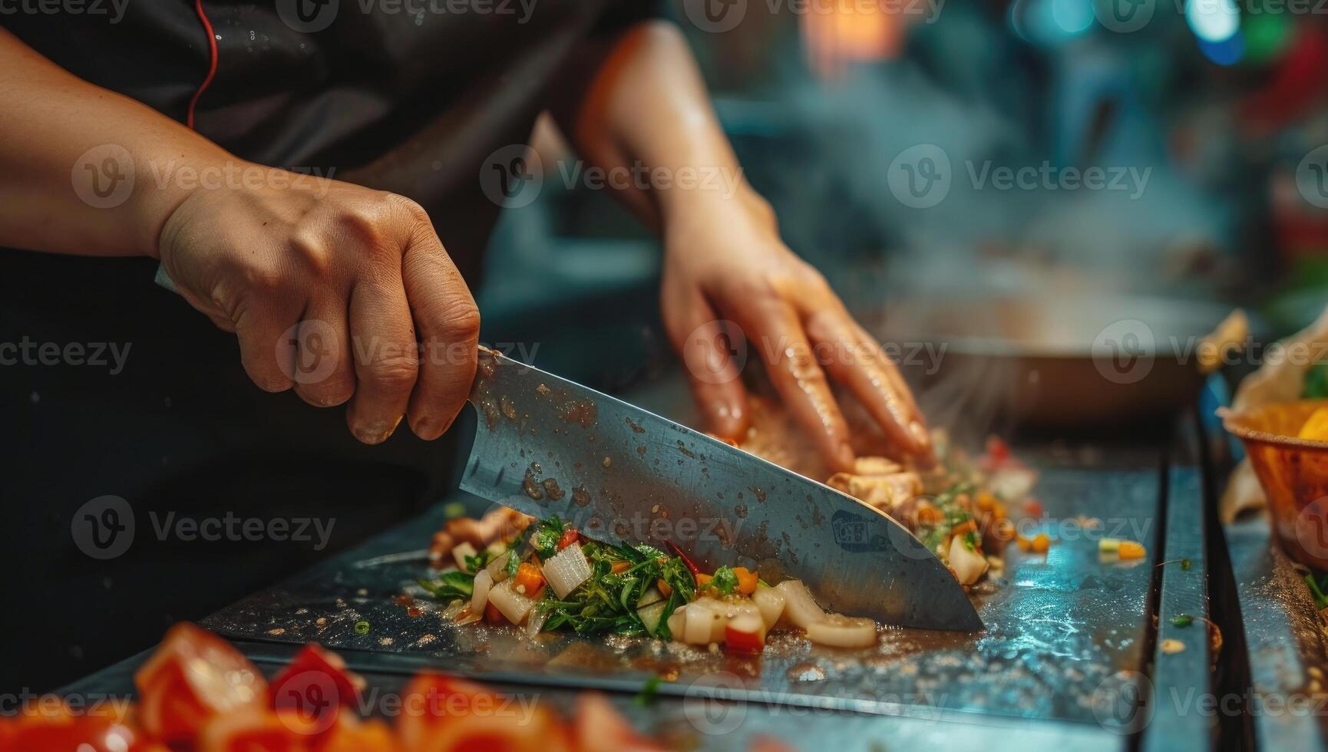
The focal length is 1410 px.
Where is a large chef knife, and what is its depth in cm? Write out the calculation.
Position in the image: (688, 499)
Edge pixels: (157, 279), (980, 625)
Span in pixels = √((980 − 157)² + (625 − 279)²) = 893 px
Real span ≈ 31.0 cm
Depth = focal length × real span ÷ span in pixels = 1410 × 31.0 ÷ 893 = 48.9 cm
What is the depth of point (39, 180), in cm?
47.5
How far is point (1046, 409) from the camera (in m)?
0.70
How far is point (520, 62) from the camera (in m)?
0.62
